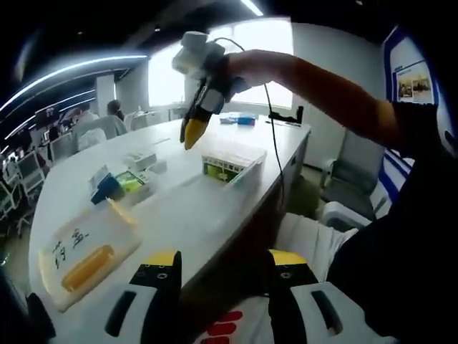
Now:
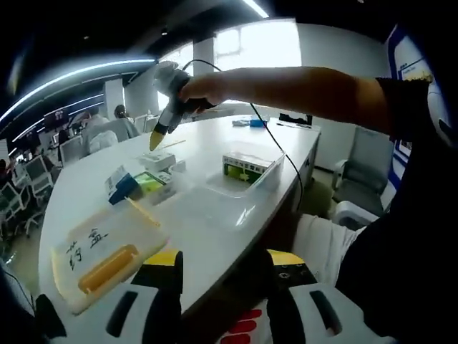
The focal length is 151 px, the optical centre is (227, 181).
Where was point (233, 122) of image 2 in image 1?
[221, 120]
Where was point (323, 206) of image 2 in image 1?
[310, 204]
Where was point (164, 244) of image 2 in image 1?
[139, 244]
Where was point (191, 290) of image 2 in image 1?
hidden
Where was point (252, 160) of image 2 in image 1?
[232, 159]
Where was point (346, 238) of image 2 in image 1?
[334, 239]
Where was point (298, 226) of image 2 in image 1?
[281, 226]
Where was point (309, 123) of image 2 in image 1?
[299, 122]
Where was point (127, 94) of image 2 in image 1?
[118, 90]
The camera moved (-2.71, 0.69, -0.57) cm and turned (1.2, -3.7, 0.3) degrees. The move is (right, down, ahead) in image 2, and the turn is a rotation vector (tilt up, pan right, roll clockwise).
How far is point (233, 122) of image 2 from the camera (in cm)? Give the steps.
Match in image 1: (221, 120)
Lens distortion: small
Without the rotation = (221, 120) rotated by (-1.2, 3.7, -0.3) degrees = (230, 124)
Disparity in x = 230 - 233 = -3 px, too small to triangulate
Estimated depth ~ 114.9 cm
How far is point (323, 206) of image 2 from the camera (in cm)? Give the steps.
Match in image 1: (310, 204)
Lens distortion: too large to triangulate
Estimated depth ~ 128.4 cm
